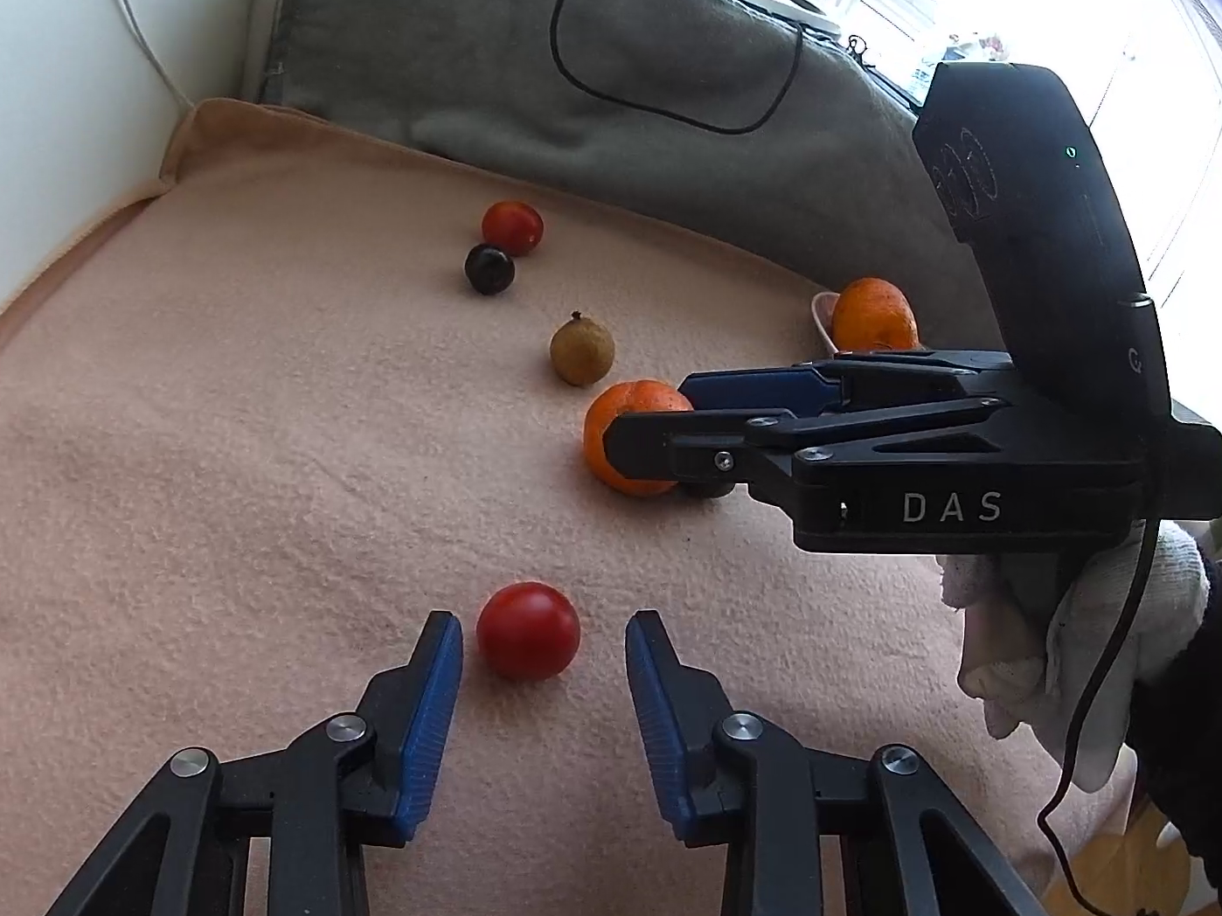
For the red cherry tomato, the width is 2.6 cm.
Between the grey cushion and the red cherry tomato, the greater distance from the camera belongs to the grey cushion.
